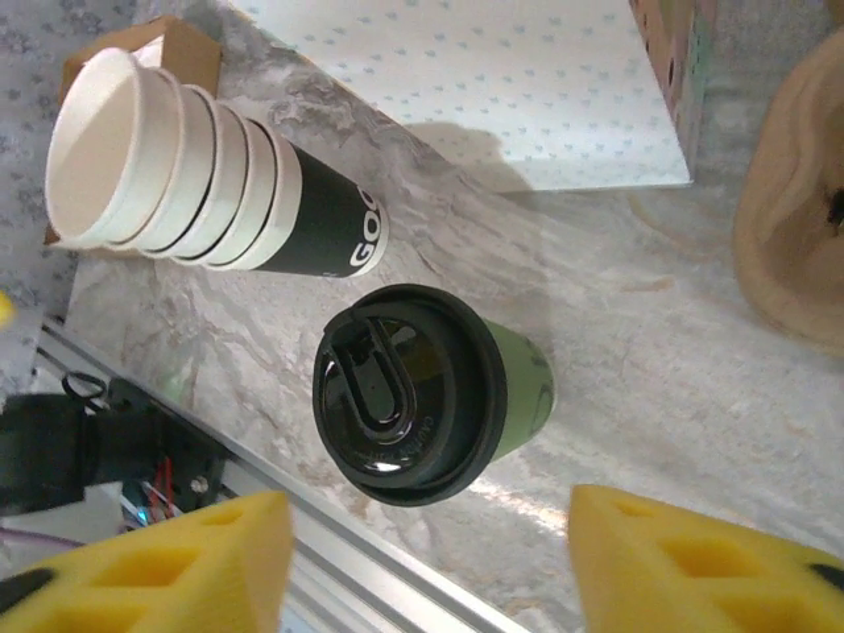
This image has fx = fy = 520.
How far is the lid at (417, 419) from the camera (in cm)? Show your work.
True size ≈ 8.0 cm
Endpoints: (352, 307), (458, 488)
Size in pixels = √((458 - 352)² + (488 - 307)²) = 210 px
Depth = focal length · true size / size in pixels = 520 · 8.0 / 210 = 19.8 cm
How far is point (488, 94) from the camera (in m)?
0.19
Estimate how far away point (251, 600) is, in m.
0.08
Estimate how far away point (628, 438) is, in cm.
26.2
